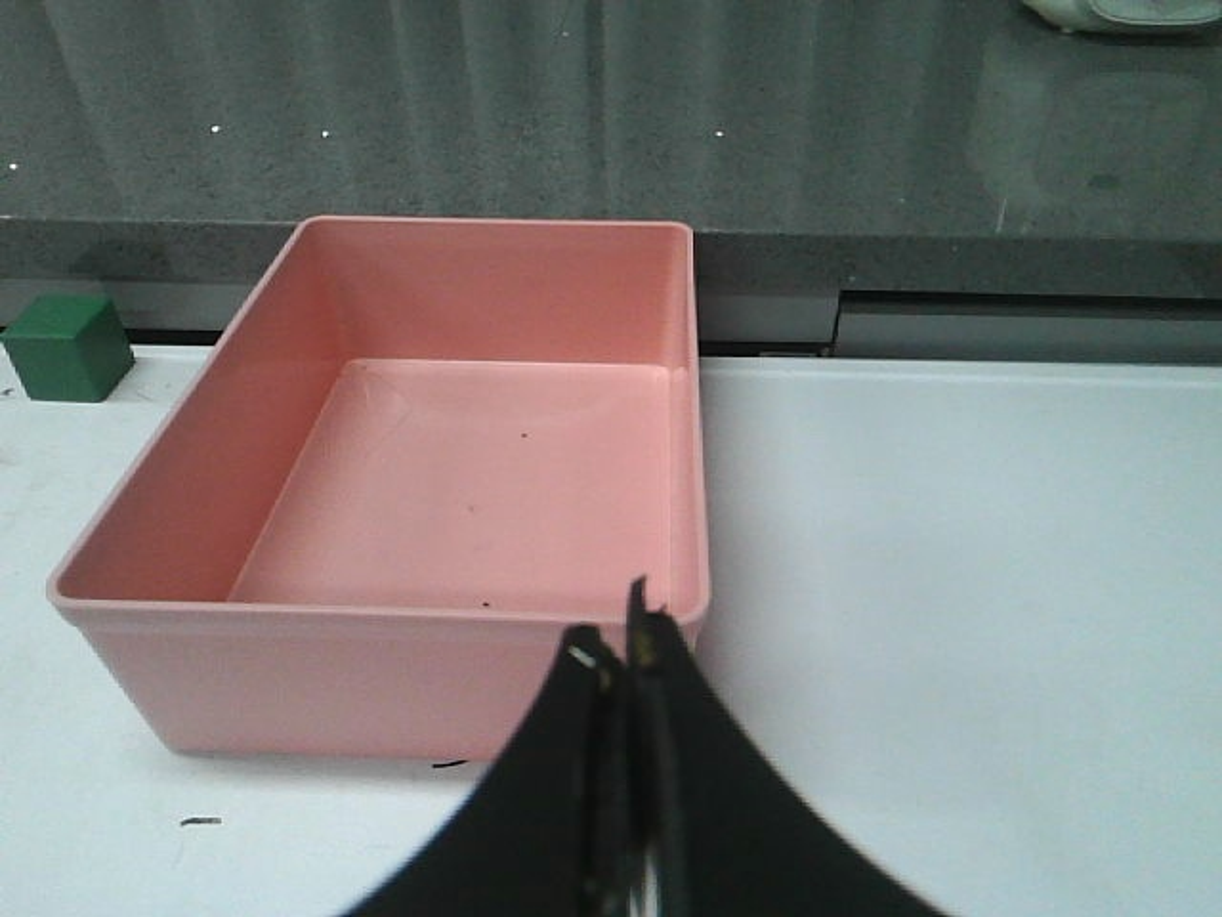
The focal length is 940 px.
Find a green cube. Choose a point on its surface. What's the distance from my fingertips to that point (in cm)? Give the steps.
Where the fingertips would meet: pixel (629, 694), depth ≈ 11.7 cm
Green cube: pixel (69, 352), depth ≈ 58.2 cm
Ahead = object depth − fingertip depth = 58.2 − 11.7 = 46.5 cm
Right of the fingertips ≈ -33.1 cm
Down from the fingertips ≈ -8.3 cm
Straight-line distance = √(ahead² + right² + down²) = √(46.5² + (-33.1)² + (-8.3)²) = 57.7 cm
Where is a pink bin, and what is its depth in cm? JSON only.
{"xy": [426, 459], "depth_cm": 55.0}
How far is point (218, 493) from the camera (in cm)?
45.7
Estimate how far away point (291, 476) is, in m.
0.538
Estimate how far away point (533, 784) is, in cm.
7.8
